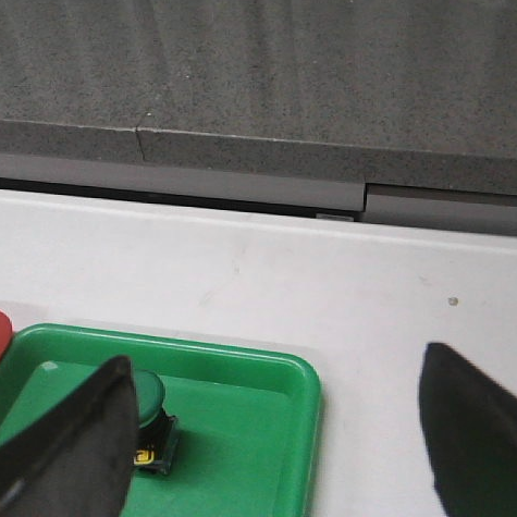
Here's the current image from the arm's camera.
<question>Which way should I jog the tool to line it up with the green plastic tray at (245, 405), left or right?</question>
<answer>left</answer>
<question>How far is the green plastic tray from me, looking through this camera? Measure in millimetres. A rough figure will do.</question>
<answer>406</answer>
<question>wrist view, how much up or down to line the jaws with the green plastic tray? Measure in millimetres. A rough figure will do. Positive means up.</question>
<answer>-186</answer>
